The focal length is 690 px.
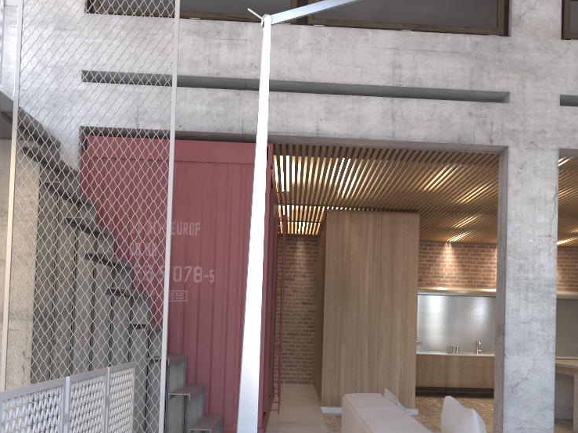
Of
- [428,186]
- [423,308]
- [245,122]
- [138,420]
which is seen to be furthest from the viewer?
[423,308]

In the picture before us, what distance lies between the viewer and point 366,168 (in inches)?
328

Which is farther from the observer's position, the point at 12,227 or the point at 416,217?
the point at 416,217

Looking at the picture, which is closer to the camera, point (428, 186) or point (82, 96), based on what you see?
point (82, 96)

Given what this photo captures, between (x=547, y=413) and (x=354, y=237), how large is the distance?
15.8 ft

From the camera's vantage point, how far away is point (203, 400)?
664cm

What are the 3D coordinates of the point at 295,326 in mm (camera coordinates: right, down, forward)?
(130, 2348, 14538)

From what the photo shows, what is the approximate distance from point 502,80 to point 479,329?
26.6ft

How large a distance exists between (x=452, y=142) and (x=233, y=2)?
8.71ft

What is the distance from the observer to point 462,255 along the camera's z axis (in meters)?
14.8

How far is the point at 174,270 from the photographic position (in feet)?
22.9

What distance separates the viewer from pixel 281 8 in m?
7.38

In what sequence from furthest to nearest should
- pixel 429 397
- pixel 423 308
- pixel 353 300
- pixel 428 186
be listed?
pixel 423 308, pixel 429 397, pixel 353 300, pixel 428 186

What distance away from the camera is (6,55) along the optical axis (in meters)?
7.20

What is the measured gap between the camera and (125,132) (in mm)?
7237

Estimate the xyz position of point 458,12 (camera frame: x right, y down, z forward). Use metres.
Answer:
(1.78, -2.11, 7.37)

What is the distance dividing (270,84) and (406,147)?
60.9 inches

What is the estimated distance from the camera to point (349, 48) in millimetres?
7205

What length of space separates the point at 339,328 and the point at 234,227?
13.6 feet

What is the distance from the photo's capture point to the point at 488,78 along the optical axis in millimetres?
7154

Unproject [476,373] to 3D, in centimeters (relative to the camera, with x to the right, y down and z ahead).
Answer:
(377, 315, 1332)

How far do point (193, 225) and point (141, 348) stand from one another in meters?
1.33

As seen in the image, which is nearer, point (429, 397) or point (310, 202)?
point (310, 202)
